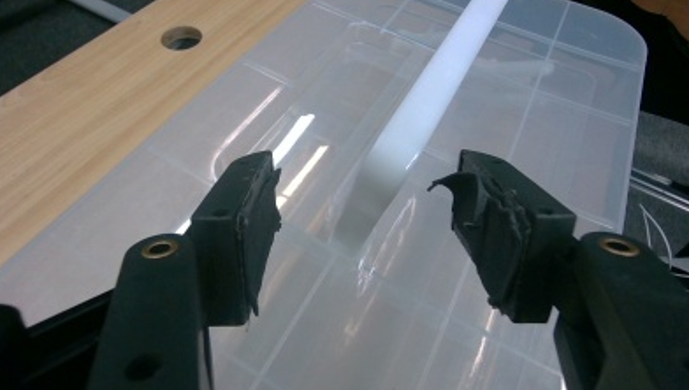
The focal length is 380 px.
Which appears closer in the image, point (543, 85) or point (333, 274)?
point (333, 274)

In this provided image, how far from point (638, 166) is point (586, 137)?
3.514 feet

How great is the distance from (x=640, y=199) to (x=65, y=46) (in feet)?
6.721

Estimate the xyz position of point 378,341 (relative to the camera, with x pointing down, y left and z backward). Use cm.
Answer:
(11.0, -2.5, -28.8)

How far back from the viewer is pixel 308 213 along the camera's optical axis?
343mm

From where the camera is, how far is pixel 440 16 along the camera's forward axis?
1.720 ft

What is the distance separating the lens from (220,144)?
0.379 m

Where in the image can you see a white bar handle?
(433, 101)

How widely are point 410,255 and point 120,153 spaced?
291 millimetres

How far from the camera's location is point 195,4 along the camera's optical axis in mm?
506

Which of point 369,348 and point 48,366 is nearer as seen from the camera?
point 48,366

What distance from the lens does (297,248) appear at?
1.061 feet

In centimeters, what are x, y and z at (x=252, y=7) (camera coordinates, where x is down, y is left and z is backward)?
(-25.4, 12.6, -51.0)

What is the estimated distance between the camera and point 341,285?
309 millimetres

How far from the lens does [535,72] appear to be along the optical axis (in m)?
0.466

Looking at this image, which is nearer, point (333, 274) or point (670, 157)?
point (333, 274)

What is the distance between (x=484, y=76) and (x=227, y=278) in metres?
0.451

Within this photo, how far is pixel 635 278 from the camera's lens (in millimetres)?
64
